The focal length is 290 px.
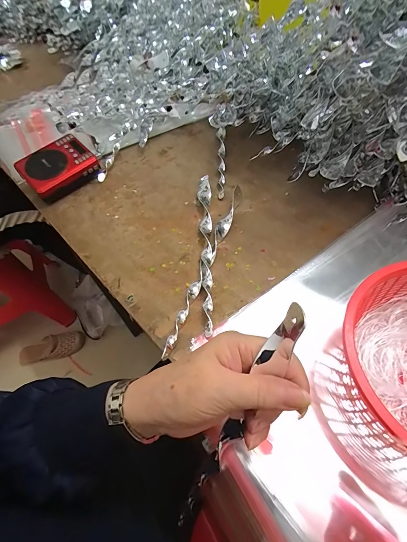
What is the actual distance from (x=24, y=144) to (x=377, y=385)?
2.623ft

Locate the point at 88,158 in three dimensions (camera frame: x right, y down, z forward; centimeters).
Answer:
(-20.2, -19.8, 51.1)

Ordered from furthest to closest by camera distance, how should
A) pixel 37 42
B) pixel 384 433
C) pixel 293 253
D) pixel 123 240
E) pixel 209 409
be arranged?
pixel 37 42 → pixel 123 240 → pixel 293 253 → pixel 384 433 → pixel 209 409

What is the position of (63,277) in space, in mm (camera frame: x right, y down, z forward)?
(-695, 34, 1445)

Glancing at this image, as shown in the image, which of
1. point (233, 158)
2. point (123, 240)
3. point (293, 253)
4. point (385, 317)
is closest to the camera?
point (385, 317)

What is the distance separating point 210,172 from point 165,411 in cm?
42.7

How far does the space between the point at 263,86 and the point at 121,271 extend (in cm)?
35.5

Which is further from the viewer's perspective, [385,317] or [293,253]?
[293,253]

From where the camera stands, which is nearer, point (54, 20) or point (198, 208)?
point (198, 208)

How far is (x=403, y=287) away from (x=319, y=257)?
0.108 metres

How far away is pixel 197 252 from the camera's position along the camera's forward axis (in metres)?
0.422

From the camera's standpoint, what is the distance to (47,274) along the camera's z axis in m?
1.417

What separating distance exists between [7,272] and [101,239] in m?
1.119

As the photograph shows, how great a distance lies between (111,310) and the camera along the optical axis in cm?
108.4

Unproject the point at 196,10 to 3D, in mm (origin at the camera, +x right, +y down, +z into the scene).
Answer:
(-15, -564, 629)

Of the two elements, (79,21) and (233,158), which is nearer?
(233,158)

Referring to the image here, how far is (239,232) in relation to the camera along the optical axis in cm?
44.0

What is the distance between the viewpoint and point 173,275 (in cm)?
40.3

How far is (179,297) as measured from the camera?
38.1 centimetres

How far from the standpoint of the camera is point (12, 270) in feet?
4.320

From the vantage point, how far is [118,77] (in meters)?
0.594

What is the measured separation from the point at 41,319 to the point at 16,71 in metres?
0.883

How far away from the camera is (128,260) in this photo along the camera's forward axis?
0.422 metres
